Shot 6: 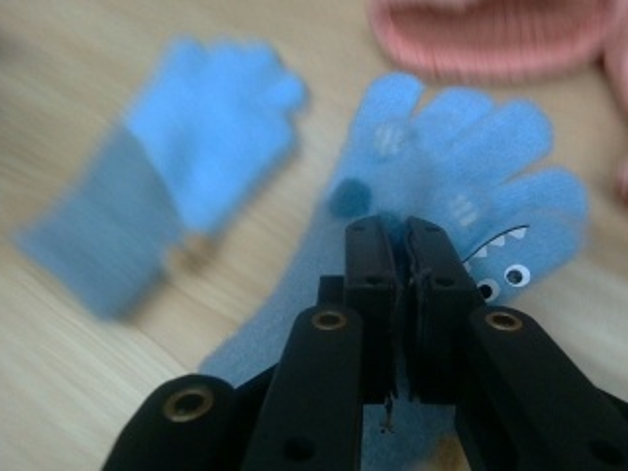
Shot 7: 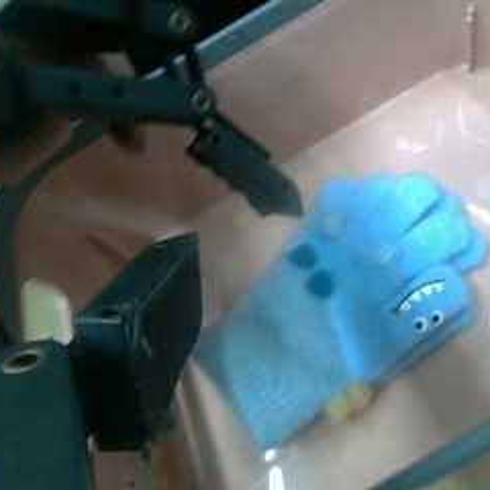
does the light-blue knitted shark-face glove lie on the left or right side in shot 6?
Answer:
Left
